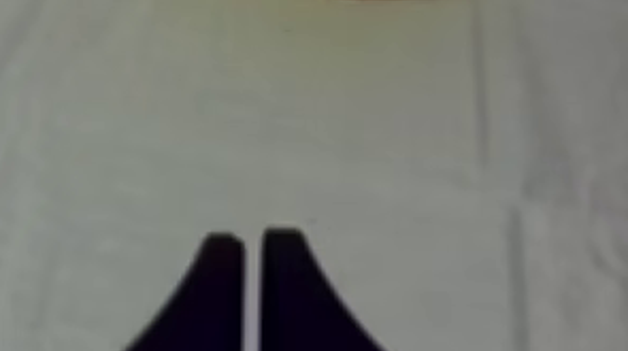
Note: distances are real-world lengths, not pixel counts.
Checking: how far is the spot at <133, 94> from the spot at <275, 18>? The spot at <275, 18> lies at a distance from the spot at <133, 94> of about 8.9cm.
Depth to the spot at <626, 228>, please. The spot at <626, 228> is at a depth of 36.4cm.
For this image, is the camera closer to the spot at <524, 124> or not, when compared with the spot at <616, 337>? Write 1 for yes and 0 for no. 0
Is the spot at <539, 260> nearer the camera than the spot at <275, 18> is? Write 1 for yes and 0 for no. 1
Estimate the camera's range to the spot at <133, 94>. The distance from the camera to the spot at <133, 94> comes out to 35.2cm.
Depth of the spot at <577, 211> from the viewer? In this image, the depth of the spot at <577, 211> is roughly 36.4cm.
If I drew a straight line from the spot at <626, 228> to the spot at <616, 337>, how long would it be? The spot at <626, 228> and the spot at <616, 337> sit about 6.0cm from each other.
